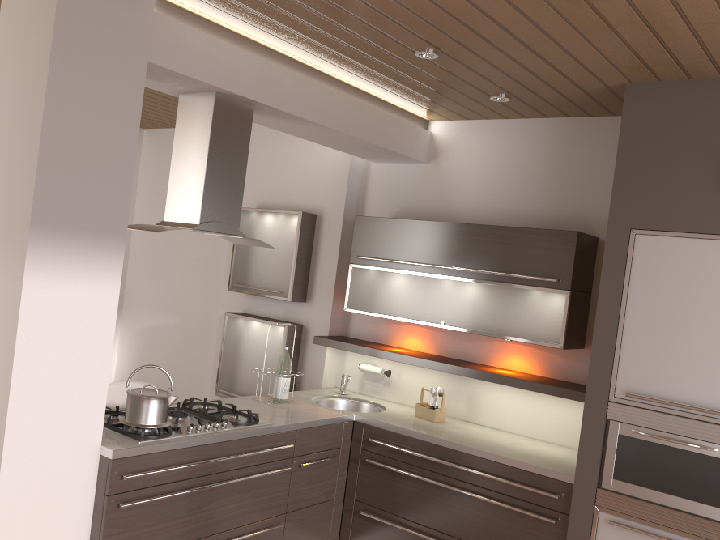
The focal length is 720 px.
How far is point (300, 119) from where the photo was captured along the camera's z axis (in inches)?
142

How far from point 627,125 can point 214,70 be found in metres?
1.84

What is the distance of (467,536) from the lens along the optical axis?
359 centimetres

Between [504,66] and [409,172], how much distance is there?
145cm

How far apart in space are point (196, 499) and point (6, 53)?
1.98 metres

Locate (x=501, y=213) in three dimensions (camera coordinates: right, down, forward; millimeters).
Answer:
(826, -331, 4216)

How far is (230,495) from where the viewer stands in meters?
3.31

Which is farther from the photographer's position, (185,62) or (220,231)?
(220,231)

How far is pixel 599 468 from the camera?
3.21 metres

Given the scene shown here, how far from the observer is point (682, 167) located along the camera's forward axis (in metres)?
3.09

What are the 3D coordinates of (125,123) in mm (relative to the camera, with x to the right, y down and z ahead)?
(-905, -565, 2745)

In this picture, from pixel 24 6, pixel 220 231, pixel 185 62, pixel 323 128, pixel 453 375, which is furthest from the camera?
pixel 453 375

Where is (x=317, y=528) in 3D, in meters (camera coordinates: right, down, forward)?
(-0.23, 1.40, 3.87)

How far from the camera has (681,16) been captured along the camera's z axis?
2.44m

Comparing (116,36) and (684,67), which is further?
(684,67)

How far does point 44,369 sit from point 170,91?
55.6 inches

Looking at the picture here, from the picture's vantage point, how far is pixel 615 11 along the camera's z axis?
8.08 feet

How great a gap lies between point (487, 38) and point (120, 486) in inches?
90.5

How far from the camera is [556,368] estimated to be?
3.96 m

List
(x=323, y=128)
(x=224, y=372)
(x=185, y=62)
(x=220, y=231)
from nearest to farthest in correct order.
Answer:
(x=185, y=62) → (x=220, y=231) → (x=323, y=128) → (x=224, y=372)

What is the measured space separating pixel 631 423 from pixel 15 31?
294 centimetres

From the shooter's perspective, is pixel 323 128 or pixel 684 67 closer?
pixel 684 67

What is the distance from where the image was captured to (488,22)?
2701 millimetres
